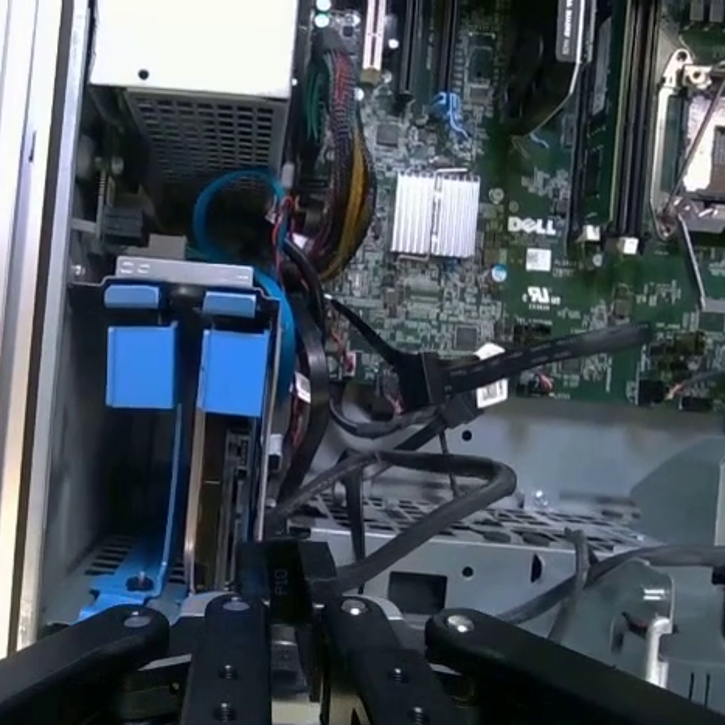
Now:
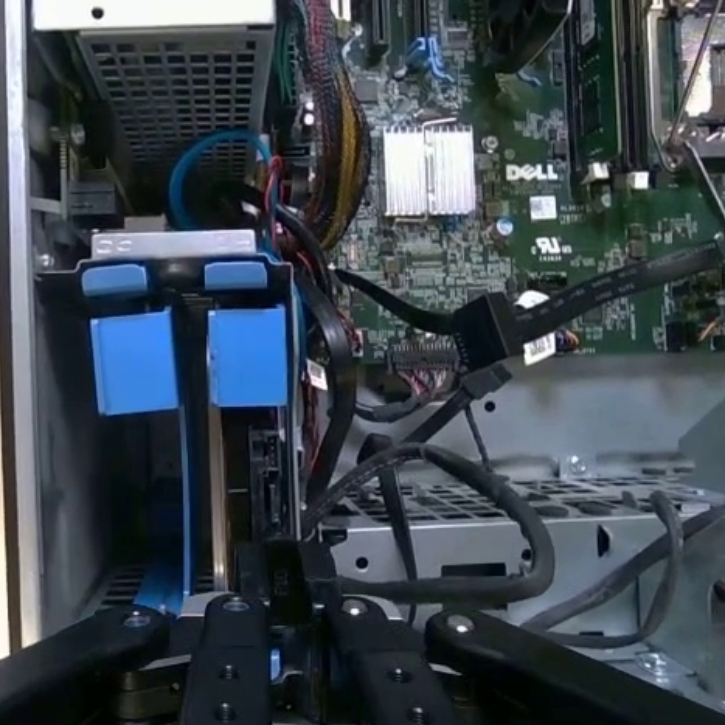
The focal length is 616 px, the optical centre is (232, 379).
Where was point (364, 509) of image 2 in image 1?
[332, 513]
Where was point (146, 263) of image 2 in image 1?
[160, 284]
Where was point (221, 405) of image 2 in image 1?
[205, 410]
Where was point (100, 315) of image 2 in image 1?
[116, 324]
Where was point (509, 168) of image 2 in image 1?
[512, 219]
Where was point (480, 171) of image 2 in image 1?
[484, 219]
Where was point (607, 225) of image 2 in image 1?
[597, 283]
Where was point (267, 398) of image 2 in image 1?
[244, 409]
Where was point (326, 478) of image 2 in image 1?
[298, 482]
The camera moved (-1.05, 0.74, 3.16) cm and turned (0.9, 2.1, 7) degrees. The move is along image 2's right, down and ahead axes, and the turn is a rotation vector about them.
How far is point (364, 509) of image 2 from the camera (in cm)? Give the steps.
Same point in image 1: (332, 513)
Lens distortion: small
Corrected for the turn = (332, 513) rotated by (-0.9, -2.1, -7) degrees = (325, 511)
Disparity in x = 325 − 364 = -39 px
Pixels from centre = 325 − 232 = 93 px
Depth = (focal length × move right − pixels from centre × move ahead) / disparity = (616 × (-1.05) − 93 × 3.16) / (-39) = (-646.8 − 293.88) / (-39) = -940.68 / (-39) = 24.1 cm
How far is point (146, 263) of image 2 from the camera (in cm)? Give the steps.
Same point in image 1: (160, 284)
Lens distortion: small
Corrected for the turn = (160, 284) rotated by (-0.9, -2.1, -7) degrees = (127, 304)
Disparity in y = 304 − 263 = 41 px
Pixels from centre = 304 − 379 = -75 px
Depth = (focal length × move down − pixels from centre × move ahead) / disparity = (616 × 0.74 − (-75) × 3.16) / 41 = (455.84 − (-237)) / 41 = 692.84 / 41 = 16.9 cm
